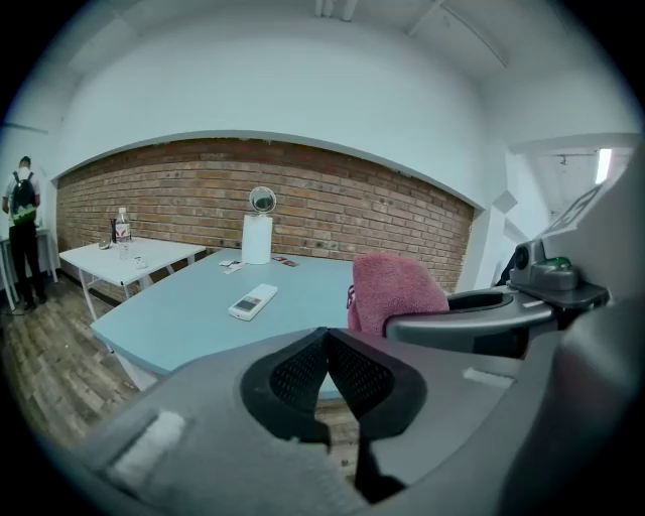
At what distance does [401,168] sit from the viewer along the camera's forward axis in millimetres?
832

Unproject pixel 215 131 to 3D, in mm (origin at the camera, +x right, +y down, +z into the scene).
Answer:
(-599, -664, 591)

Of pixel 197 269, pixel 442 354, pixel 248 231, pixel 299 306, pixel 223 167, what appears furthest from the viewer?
pixel 223 167

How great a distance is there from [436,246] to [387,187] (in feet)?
2.195

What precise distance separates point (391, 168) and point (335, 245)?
0.654 meters

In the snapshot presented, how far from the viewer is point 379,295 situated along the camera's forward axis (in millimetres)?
108

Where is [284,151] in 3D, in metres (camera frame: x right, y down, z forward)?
(-0.236, -0.596, 0.787)

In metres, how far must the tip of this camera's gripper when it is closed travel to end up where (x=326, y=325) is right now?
0.235

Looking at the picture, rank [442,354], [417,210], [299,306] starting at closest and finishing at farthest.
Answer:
[442,354] → [299,306] → [417,210]

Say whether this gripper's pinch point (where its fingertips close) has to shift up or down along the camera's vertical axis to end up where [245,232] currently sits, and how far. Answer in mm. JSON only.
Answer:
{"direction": "up", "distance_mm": 143}

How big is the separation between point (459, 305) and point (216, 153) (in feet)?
3.890

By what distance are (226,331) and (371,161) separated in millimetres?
1096

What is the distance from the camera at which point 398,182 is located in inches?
37.00

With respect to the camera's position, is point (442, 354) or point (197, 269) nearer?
point (442, 354)

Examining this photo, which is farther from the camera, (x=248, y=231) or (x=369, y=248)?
(x=369, y=248)

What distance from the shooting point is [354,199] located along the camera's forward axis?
0.915 m

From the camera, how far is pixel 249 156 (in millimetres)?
758

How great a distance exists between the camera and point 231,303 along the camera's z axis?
0.333 meters

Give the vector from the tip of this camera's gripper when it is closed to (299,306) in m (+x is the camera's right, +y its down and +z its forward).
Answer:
(-0.073, 0.088, 0.269)

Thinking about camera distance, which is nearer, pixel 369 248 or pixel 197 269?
pixel 197 269

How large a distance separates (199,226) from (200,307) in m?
0.759

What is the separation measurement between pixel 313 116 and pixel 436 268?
1.448 meters

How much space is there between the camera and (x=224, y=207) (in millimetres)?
794

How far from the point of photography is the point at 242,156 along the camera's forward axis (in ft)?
2.461

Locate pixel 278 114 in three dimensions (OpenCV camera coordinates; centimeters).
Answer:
(-24.2, -72.7, 61.7)

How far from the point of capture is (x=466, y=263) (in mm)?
1197

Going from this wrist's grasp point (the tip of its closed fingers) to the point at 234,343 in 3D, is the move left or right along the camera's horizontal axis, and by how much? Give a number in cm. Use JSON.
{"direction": "left", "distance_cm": 16.7}
